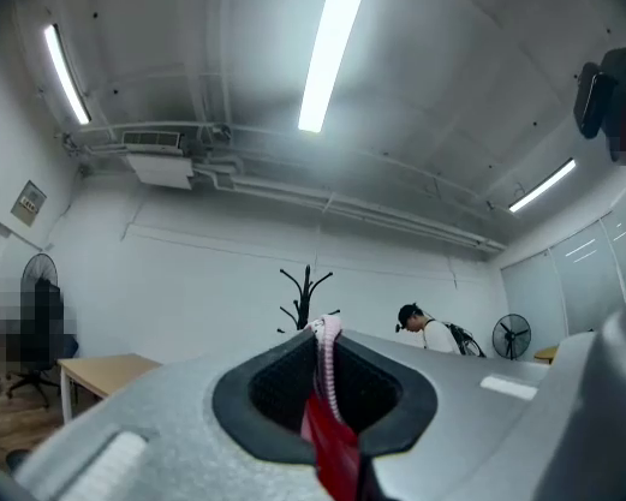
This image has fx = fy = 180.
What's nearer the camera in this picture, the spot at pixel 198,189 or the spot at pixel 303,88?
the spot at pixel 303,88
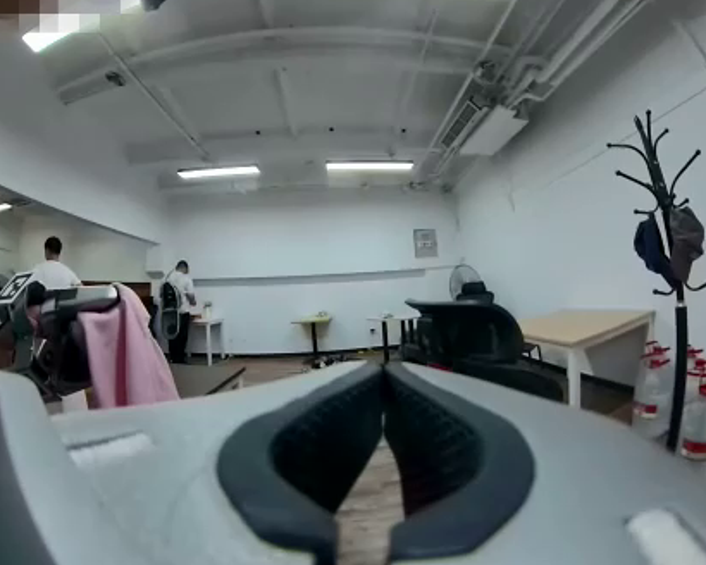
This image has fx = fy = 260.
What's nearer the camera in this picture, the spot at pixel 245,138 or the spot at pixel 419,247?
the spot at pixel 245,138
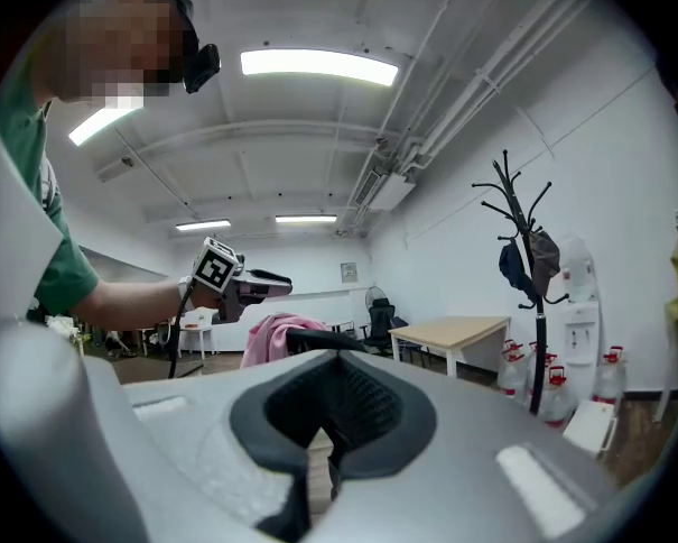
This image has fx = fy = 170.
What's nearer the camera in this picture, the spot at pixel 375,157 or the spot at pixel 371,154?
the spot at pixel 371,154
